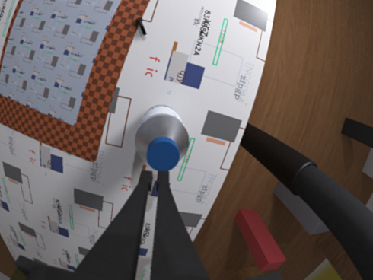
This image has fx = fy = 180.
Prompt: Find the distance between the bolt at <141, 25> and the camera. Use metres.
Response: 0.211 metres

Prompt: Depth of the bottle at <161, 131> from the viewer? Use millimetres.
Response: 170 millimetres

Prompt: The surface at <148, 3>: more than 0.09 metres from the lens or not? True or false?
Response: true

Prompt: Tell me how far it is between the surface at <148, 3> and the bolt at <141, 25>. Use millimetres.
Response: 43 millimetres

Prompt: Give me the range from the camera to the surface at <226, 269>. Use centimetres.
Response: 167.7 centimetres

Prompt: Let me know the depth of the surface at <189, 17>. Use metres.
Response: 0.225 metres

